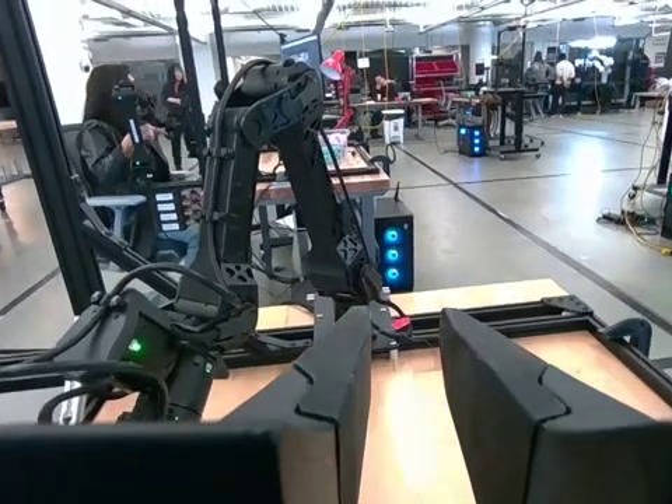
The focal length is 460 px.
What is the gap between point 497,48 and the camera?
18.209 feet

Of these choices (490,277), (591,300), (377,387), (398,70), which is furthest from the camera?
(398,70)

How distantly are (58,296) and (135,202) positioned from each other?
4.897ft

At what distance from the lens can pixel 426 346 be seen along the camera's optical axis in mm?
685

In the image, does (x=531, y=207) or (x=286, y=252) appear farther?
(x=531, y=207)

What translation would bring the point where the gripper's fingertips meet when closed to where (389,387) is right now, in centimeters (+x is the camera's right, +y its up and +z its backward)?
(5.5, -16.4, -50.1)

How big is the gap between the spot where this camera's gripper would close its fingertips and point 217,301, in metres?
0.327

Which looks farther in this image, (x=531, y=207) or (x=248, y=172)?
(x=531, y=207)

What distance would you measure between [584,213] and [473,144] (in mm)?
2495

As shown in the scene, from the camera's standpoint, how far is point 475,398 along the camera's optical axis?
0.082 m

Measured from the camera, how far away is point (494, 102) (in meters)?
5.807

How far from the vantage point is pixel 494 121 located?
20.023 ft

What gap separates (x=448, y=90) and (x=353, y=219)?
571.2 cm

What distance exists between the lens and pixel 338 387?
0.221ft

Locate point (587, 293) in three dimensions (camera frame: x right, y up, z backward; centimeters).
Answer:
(144.7, -23.7, -251.0)

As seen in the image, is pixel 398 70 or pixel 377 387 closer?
pixel 377 387

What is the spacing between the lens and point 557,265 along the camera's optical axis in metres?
2.869

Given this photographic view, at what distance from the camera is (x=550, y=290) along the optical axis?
79.7cm

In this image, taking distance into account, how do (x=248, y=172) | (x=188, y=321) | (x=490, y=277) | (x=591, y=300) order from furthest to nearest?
1. (x=490, y=277)
2. (x=591, y=300)
3. (x=248, y=172)
4. (x=188, y=321)

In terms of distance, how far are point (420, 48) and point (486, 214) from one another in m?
2.802

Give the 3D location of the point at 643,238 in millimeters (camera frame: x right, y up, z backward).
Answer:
(2254, 98, -3158)

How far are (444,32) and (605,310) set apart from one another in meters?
4.496

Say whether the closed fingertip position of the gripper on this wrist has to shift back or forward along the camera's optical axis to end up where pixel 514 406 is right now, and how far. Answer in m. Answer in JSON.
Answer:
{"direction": "back", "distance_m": 0.043}

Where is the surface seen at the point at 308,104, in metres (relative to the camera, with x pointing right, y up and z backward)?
(-0.028, 0.155, -0.478)

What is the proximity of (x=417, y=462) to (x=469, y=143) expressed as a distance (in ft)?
19.750

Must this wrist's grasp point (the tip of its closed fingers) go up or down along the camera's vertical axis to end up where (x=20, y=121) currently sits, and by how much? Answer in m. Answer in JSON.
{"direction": "up", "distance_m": 0.172}

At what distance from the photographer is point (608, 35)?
5.593 meters
